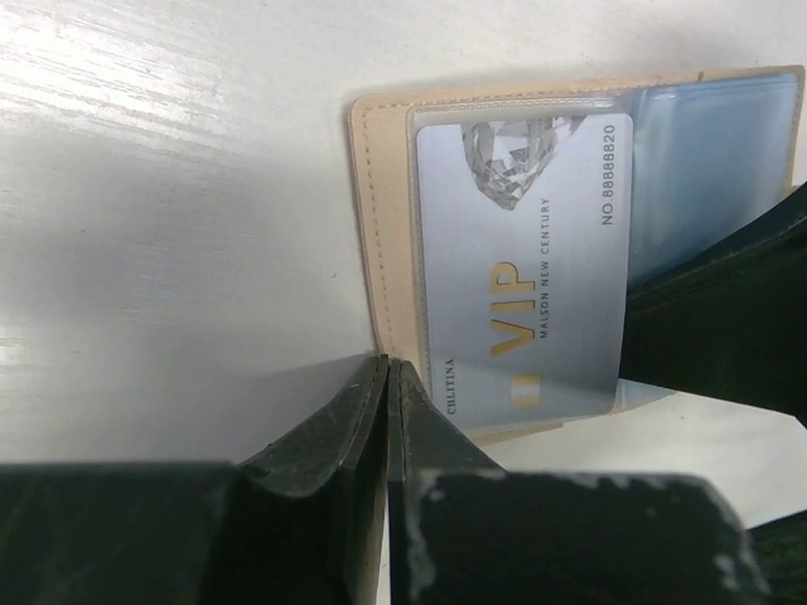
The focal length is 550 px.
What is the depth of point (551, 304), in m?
0.153
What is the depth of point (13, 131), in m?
0.102
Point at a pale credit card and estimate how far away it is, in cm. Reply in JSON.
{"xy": [522, 182], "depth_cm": 14.1}
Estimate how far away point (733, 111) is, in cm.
15.2
